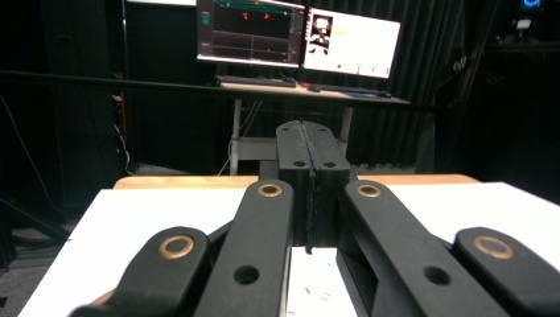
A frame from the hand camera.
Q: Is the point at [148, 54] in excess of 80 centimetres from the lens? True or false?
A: True.
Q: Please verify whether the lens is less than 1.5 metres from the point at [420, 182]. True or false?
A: True.
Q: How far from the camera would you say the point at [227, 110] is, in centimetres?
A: 196.2 centimetres.
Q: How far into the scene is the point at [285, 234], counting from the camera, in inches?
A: 2.4 inches.
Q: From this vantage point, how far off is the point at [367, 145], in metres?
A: 2.668 metres.
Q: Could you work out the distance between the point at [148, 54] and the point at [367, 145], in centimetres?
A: 193.7 centimetres.
